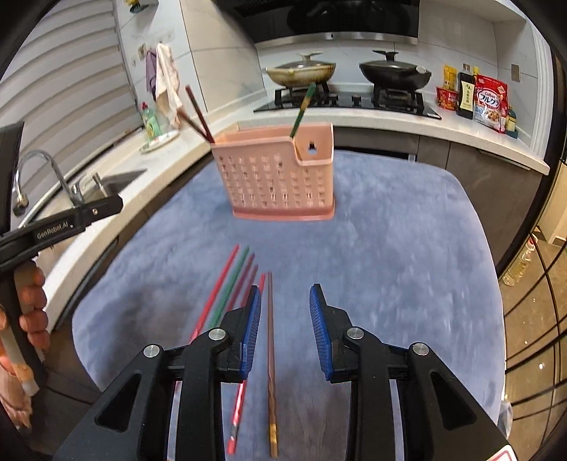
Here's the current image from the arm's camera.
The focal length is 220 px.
Point x=261, y=166 or point x=416, y=142: which one is farther away from the camera?
Point x=416, y=142.
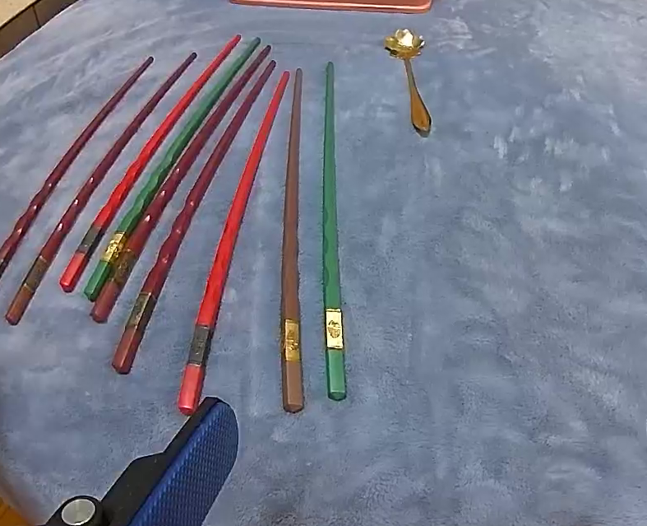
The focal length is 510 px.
Point x=471, y=122 or point x=20, y=286: which one is farther away from the camera?
Point x=471, y=122.
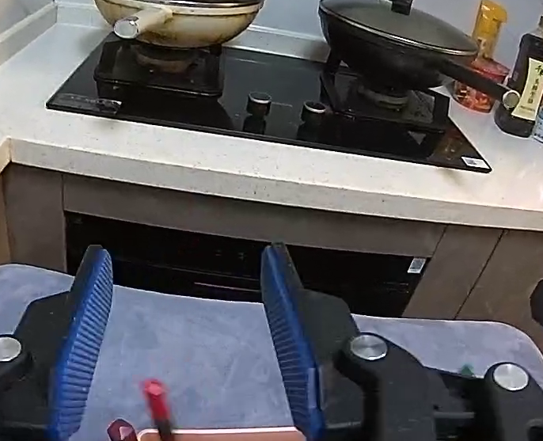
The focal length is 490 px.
Point x=9, y=243 or point x=244, y=365: which one is farther away from the camera?
Point x=9, y=243.
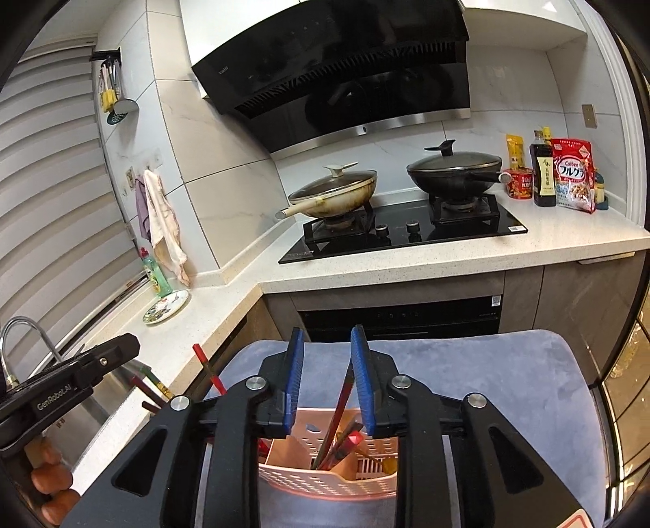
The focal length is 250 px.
Point x=180, y=281 or point x=404, y=278: which one is farther away from the camera?
Point x=180, y=281.
